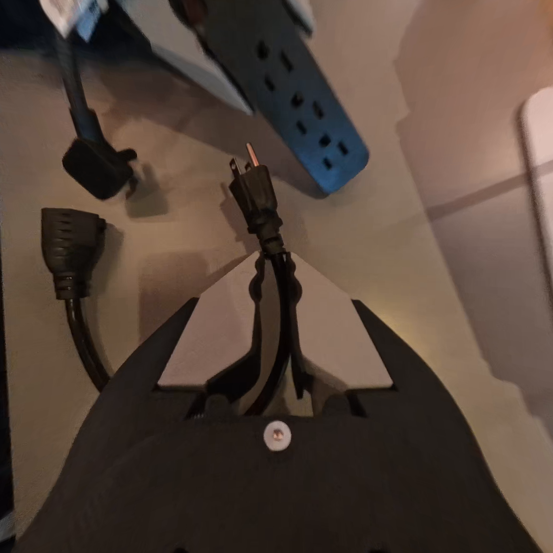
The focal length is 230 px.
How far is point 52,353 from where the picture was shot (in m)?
0.17

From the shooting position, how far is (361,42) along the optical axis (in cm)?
21.2

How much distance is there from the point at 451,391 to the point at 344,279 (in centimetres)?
10.7

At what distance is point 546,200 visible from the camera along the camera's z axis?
181 mm

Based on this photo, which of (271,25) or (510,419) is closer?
(271,25)

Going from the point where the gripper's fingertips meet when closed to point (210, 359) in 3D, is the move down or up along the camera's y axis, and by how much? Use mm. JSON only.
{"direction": "down", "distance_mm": 39}

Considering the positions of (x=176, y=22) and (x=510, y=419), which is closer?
(x=176, y=22)

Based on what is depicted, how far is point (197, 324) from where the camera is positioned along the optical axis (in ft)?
0.27

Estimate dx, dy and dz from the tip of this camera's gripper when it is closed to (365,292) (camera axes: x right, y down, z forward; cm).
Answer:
(6.8, 2.6, 2.3)

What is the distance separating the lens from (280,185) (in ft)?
0.63

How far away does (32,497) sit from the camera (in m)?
0.15

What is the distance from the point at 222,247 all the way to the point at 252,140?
0.319 feet

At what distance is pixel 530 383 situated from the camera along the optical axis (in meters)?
0.16

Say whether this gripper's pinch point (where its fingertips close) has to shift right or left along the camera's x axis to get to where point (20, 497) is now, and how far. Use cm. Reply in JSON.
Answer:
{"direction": "left", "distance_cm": 17.1}

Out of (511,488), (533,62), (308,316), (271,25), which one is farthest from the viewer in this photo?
(533,62)

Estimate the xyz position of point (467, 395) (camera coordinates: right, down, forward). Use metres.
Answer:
(0.134, 0.083, 0.163)

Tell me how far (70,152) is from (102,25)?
6.11 inches

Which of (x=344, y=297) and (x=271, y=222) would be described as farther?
(x=271, y=222)

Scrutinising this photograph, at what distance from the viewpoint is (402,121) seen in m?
0.20

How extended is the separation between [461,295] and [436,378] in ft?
0.47

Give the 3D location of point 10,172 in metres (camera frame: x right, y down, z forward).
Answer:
(-0.226, -0.088, 0.197)

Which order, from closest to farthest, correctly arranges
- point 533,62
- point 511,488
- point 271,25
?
point 271,25, point 511,488, point 533,62

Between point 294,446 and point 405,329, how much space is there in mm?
153

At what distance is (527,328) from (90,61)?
0.43m

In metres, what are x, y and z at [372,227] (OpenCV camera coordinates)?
(0.076, -0.039, 0.184)

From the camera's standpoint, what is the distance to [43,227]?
15.6cm

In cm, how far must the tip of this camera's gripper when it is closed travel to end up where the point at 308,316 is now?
7.3
